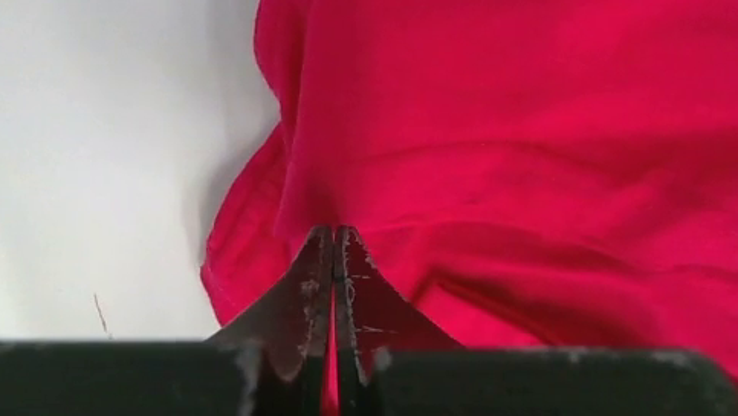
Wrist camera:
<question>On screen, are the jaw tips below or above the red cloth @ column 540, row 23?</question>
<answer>Below</answer>
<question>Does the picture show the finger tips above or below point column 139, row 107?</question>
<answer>Below</answer>
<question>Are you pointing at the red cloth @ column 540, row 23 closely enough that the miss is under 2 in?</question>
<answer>No</answer>
